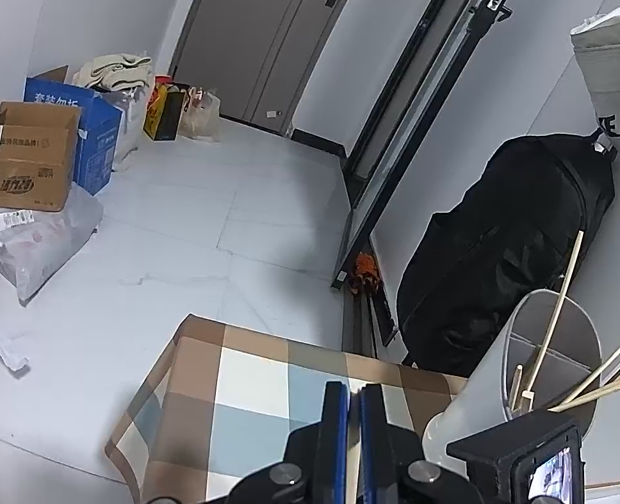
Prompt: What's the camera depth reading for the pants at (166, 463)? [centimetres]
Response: not in the image

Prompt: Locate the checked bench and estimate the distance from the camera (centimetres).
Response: (248, 414), 29.4 centimetres

